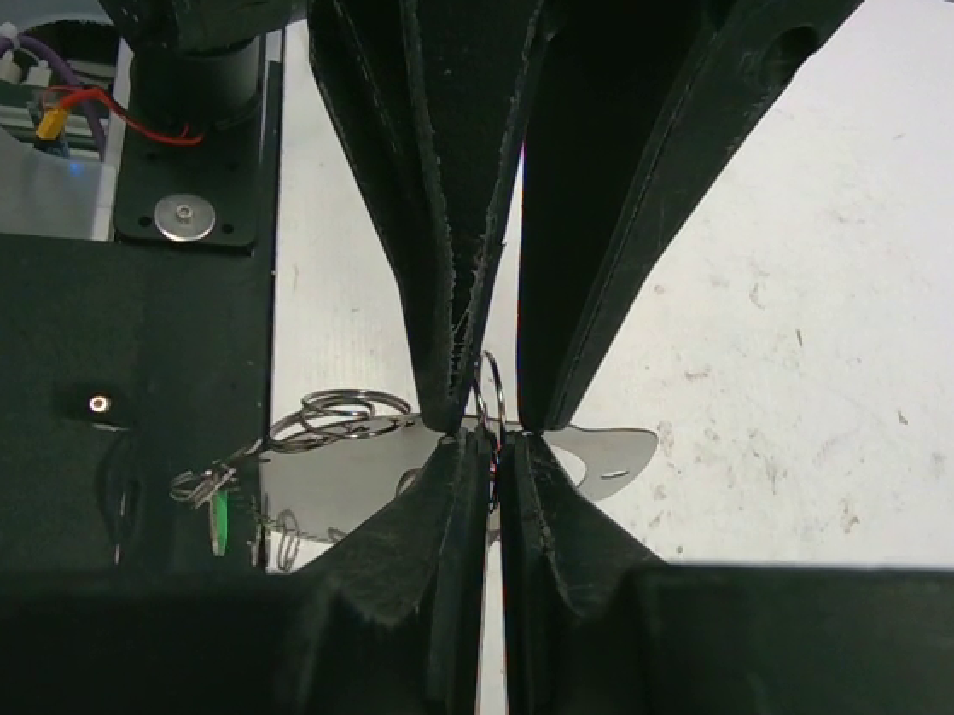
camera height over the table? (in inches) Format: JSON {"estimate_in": 14.6}
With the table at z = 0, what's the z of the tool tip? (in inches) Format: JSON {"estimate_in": 9.2}
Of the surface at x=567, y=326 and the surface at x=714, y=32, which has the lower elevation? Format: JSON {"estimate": "surface at x=567, y=326"}
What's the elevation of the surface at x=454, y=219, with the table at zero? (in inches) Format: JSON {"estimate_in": 11.1}
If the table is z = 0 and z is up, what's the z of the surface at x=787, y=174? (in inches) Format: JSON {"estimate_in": 0.0}
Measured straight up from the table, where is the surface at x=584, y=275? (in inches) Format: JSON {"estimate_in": 10.7}
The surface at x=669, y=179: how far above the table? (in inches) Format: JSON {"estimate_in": 11.5}
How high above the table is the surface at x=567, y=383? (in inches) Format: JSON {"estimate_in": 10.1}
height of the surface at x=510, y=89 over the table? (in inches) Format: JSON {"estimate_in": 11.8}
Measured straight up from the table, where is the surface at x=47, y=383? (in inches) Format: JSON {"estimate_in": 0.0}
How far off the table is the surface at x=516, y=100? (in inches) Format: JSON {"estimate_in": 11.8}
